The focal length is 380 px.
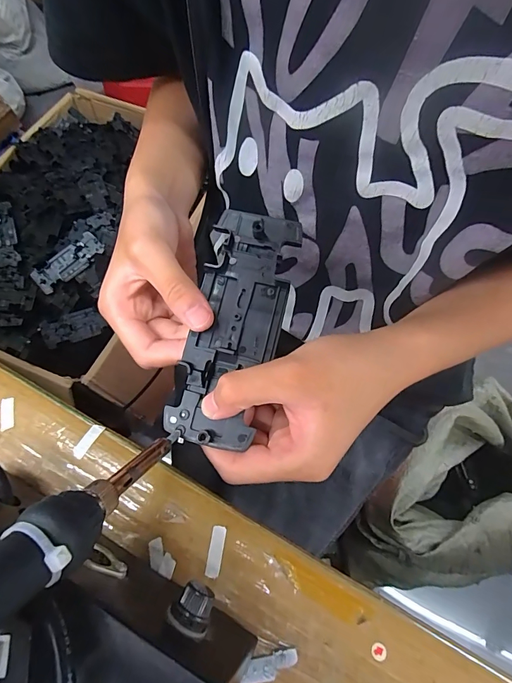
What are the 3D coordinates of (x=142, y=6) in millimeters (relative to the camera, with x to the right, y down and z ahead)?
(-70, -205, 234)

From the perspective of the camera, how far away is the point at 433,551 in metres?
0.595

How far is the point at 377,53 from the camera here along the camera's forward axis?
0.193 metres

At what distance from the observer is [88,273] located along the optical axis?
2.163 feet

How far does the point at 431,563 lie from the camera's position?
63.1cm

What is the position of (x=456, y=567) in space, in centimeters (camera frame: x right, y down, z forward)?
(32.6, 37.0, 64.3)

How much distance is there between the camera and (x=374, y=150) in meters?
0.230

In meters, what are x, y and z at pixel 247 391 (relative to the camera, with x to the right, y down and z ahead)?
(-0.004, 0.023, 0.174)

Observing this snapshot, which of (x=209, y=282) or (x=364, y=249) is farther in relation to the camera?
(x=364, y=249)

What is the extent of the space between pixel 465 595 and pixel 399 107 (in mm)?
1076

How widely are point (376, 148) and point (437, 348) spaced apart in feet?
0.395

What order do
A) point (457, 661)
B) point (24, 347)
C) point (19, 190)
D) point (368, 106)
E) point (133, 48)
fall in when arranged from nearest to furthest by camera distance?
point (457, 661)
point (368, 106)
point (133, 48)
point (24, 347)
point (19, 190)

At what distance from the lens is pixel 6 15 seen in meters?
1.279

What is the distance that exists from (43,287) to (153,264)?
0.544 meters

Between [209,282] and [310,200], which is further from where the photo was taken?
[310,200]

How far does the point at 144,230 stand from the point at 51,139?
0.839 metres

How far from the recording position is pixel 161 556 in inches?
6.60

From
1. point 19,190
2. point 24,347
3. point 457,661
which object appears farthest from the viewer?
point 19,190

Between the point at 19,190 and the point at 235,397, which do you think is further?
the point at 19,190

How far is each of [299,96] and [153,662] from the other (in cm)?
26.6

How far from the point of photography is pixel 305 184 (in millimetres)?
264

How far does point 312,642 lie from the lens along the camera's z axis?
15.9 cm

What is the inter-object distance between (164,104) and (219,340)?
0.771ft
